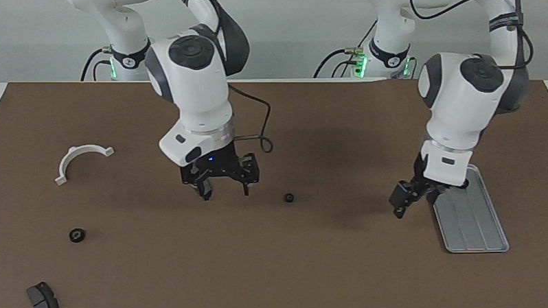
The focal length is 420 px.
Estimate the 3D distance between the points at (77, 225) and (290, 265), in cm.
49.1
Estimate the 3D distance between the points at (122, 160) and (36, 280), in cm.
33.5
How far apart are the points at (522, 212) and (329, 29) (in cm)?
116.6
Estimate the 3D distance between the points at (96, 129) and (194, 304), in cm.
55.5
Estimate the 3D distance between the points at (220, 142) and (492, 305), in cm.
65.9
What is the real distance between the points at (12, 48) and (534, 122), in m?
2.03
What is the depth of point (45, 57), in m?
1.93
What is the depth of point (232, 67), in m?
0.73
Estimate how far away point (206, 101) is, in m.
0.64
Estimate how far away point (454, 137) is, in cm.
70.1
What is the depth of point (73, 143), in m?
1.09
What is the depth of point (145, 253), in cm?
92.5
